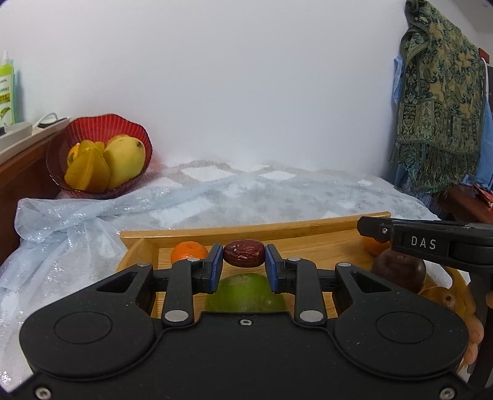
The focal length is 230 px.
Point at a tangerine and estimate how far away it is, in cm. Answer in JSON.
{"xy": [189, 251], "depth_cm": 20.2}
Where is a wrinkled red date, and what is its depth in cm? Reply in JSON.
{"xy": [243, 253], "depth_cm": 14.5}
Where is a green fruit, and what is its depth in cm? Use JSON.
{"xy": [246, 292], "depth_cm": 13.3}
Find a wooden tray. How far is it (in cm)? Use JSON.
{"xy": [256, 231], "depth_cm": 26.1}
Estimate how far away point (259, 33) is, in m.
0.448
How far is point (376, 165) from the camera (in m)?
0.689
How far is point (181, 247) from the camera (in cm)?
20.6
